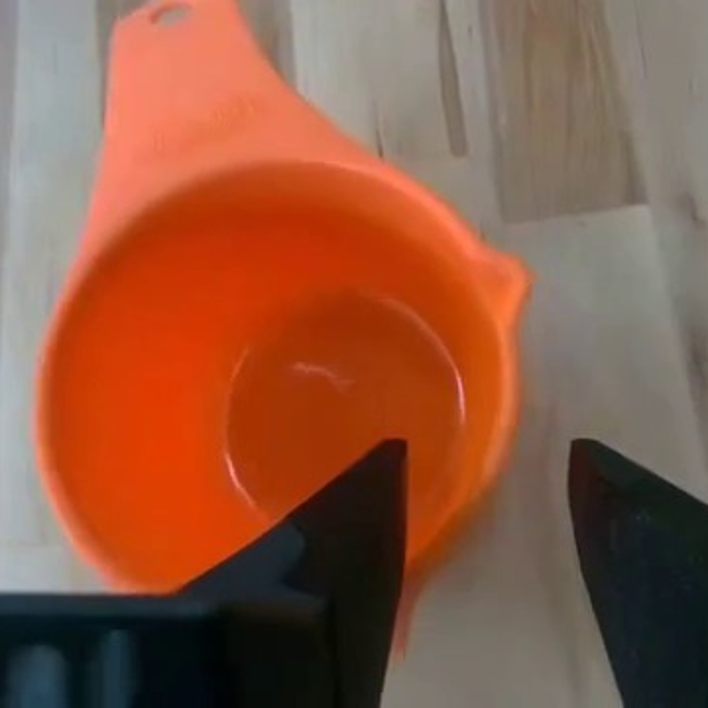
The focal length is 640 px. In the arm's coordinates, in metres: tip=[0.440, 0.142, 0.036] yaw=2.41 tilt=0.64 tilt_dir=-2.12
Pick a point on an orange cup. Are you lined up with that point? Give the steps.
Orange cup: at (284, 327)
Spot straight below the gripper: (497, 470)
Gap right in the picture ≈ -0.055 m
Gap up in the picture ≈ 0.040 m
Picture right, in the arm's axes = (cos(yaw), sin(yaw)) = (cos(2.41), sin(2.41)) = (-0.744, 0.668)
Picture up, in the arm's axes = (-sin(yaw), cos(yaw)) = (-0.668, -0.744)
Move = gap right * picture right + gap up * picture up = -0.055 * (-0.744, 0.668) + 0.040 * (-0.668, -0.744) = (0.014, -0.067) m
New position = tip + move = (0.440, 0.142) + (0.014, -0.067) = (0.454, 0.075) m
Distance to move = sqrt(0.014^2 + (-0.067)^2) = 0.068 m
Lined up (within 0.02 m)? 0.068 >= 0.02, so no
